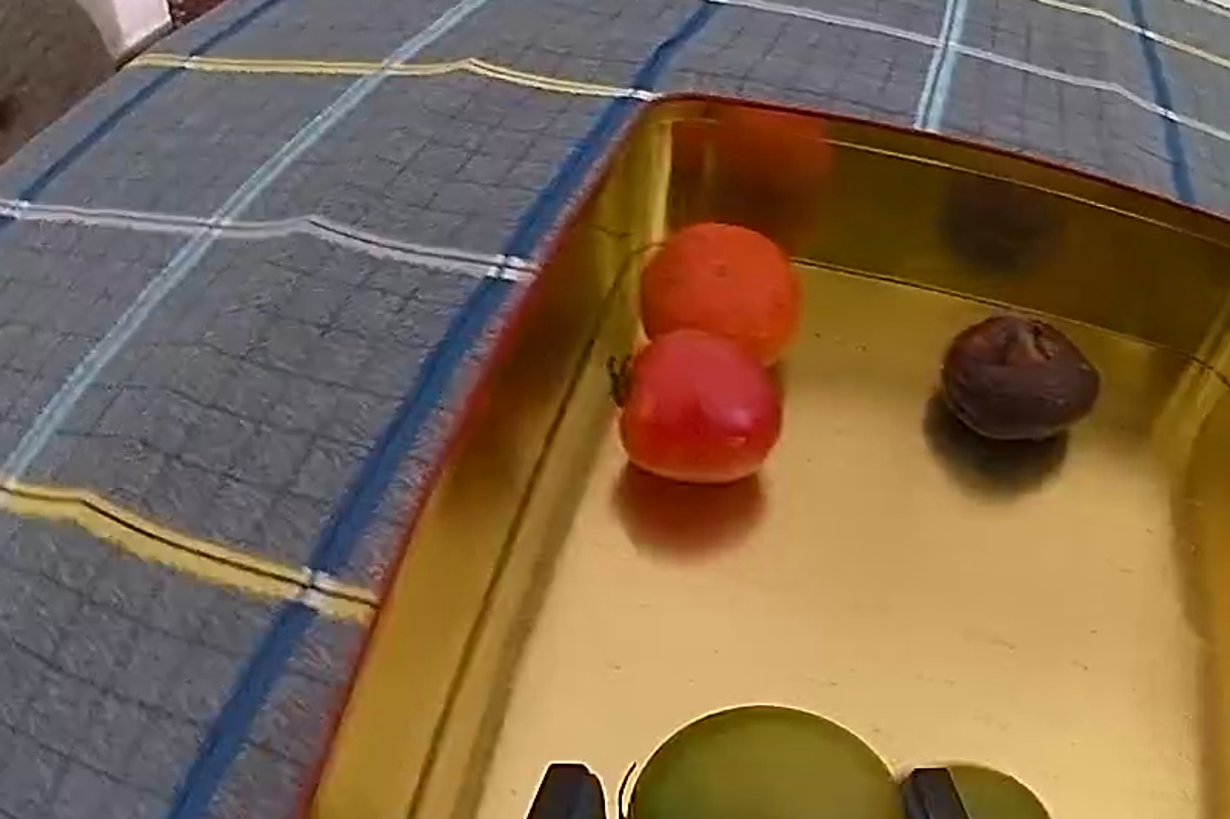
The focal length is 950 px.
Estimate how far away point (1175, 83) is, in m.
0.38
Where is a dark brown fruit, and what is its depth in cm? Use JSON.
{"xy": [1016, 382], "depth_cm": 20.8}
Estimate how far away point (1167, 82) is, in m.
0.38
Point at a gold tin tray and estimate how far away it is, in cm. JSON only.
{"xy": [1179, 631], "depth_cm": 19.6}
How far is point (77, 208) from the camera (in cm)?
25.4
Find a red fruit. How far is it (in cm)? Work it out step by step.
Pixel: (701, 410)
Edges: (621, 406), (781, 406)
Apparent size = 781 - 621 = 160 px
Real size ≈ 3.3 cm
Depth = focal length · real size / apparent size = 950 · 3.3 / 160 = 19.6 cm
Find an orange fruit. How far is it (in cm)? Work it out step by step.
Pixel: (718, 277)
Edges: (645, 269), (799, 305)
Apparent size = √((799 - 645)² + (305 - 269)²) = 158 px
Real size ≈ 3.6 cm
Depth = focal length · real size / apparent size = 950 · 3.6 / 158 = 21.6 cm
